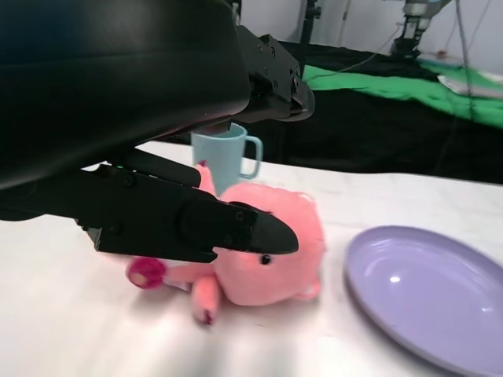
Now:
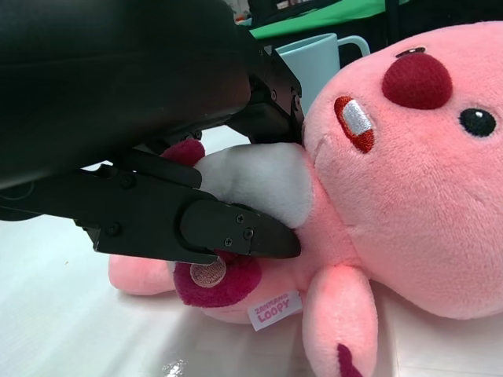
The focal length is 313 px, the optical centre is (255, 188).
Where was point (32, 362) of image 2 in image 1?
[26, 299]
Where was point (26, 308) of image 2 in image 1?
[3, 264]
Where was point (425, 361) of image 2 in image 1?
[242, 316]
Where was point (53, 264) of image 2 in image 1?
[16, 235]
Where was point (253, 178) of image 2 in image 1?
hidden
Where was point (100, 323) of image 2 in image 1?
[73, 282]
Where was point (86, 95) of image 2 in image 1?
on the gripper
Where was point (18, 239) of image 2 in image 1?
out of view
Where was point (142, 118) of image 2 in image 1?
on the gripper
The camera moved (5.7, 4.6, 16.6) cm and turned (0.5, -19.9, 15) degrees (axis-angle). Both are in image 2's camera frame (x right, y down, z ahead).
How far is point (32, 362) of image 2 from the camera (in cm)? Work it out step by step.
Match in image 1: (26, 299)
Lens distortion: small
Corrected for the turn = (26, 299) rotated by (-0.5, 19.9, -15) degrees = (192, 320)
Parallax in x = 192 - 32 = 160 px
Pixels from centre = 192 - 255 = -63 px
Depth = (focal length * move right - pixels from centre * move ahead) / parallax = (313 * 5.7 - (-63) * 16.6) / 160 = (1784.1 - (-1045.8)) / 160 = 2829.9 / 160 = 17.7 cm
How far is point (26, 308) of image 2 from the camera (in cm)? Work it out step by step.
Match in image 1: (3, 264)
Lens distortion: small
Corrected for the turn = (3, 264) rotated by (-0.5, 19.9, -15) degrees = (168, 294)
Parallax in x = 168 - 26 = 142 px
Pixels from centre = 168 - 255 = -87 px
Depth = (focal length * move right - pixels from centre * move ahead) / parallax = (313 * 5.7 - (-87) * 16.6) / 142 = (1784.1 - (-1444.2)) / 142 = 3228.3 / 142 = 22.7 cm
